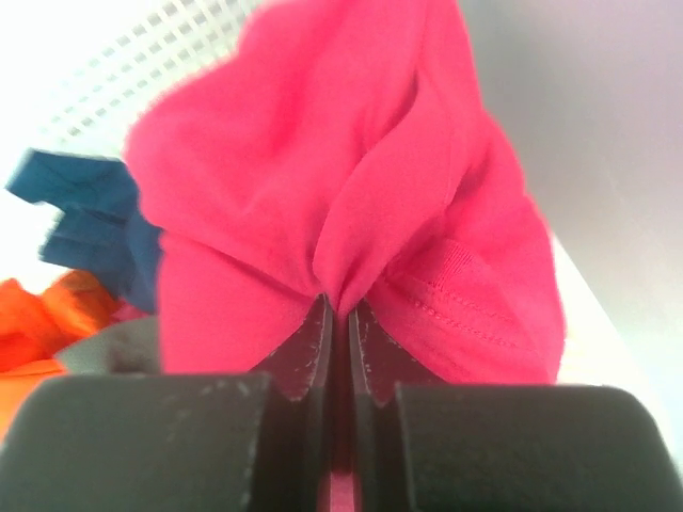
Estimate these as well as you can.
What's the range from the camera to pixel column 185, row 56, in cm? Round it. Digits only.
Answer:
25
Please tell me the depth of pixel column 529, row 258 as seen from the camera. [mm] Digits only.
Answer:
170
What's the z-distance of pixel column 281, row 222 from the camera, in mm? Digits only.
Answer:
157
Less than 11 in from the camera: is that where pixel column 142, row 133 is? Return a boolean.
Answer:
True
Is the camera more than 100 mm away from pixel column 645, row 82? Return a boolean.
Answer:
True
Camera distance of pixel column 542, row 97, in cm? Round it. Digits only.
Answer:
22
